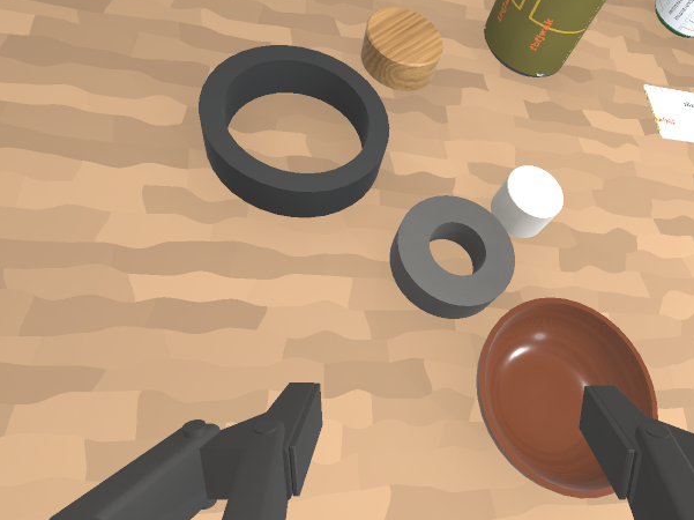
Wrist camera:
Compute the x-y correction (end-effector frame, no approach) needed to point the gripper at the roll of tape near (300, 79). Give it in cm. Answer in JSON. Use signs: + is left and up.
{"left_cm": 7.7, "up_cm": 9.9}
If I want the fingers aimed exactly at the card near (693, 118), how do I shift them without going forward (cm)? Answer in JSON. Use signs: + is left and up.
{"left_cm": -21.5, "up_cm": 8.1}
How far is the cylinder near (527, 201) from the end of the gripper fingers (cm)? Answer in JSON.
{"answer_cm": 17.6}
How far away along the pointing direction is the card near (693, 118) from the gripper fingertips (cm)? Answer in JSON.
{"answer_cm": 30.2}
